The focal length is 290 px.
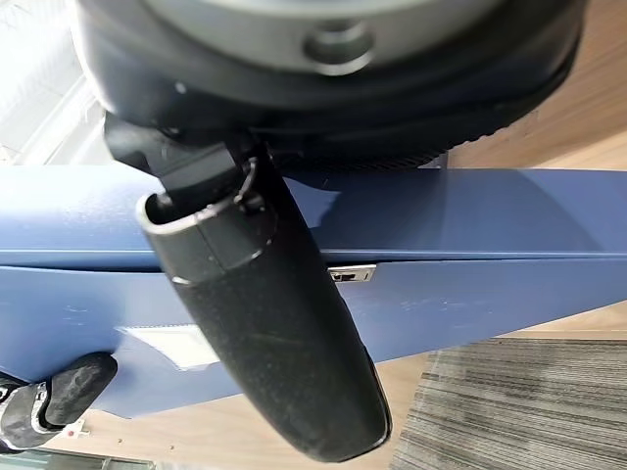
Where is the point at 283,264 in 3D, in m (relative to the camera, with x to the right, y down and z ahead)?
(-0.006, 0.004, 0.063)

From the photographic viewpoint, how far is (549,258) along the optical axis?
10.4cm

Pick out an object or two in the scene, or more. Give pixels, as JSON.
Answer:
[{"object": "small metal catch", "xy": [350, 274]}]

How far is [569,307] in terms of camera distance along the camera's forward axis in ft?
0.421

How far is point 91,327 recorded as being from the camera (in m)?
0.113

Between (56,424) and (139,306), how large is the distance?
0.375ft

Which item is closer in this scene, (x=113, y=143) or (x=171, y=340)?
(x=113, y=143)

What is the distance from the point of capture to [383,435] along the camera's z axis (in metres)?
0.080

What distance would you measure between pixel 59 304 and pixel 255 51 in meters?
0.109

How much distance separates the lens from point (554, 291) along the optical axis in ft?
0.390

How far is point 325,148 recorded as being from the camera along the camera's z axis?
0.228ft

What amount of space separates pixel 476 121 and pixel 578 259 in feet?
0.254

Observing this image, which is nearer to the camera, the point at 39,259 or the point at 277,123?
the point at 277,123

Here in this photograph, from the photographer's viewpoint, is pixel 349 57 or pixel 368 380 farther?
pixel 368 380

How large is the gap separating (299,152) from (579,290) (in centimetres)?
12.8

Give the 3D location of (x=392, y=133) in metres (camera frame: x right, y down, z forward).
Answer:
(0.018, -0.025, 0.067)

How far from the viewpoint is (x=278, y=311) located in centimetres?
6.5

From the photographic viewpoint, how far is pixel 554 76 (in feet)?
0.198
